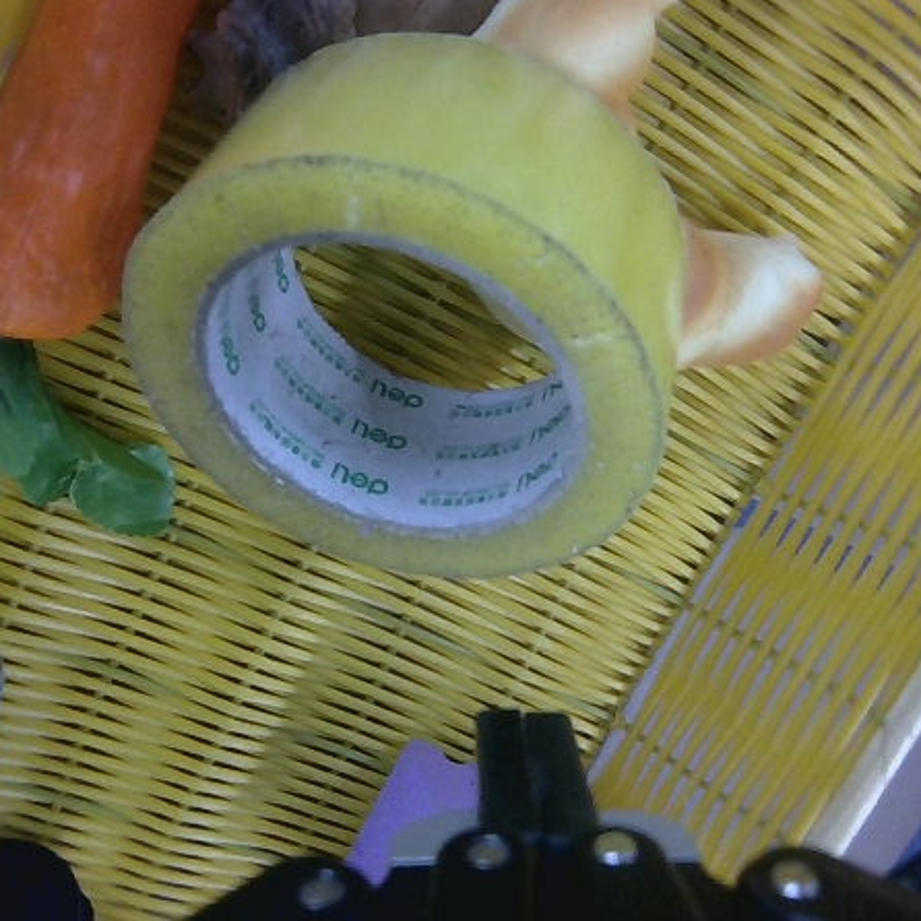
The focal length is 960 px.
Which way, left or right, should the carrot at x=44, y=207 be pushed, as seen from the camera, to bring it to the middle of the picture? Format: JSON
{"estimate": "right"}
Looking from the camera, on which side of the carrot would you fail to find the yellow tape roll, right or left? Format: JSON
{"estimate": "left"}
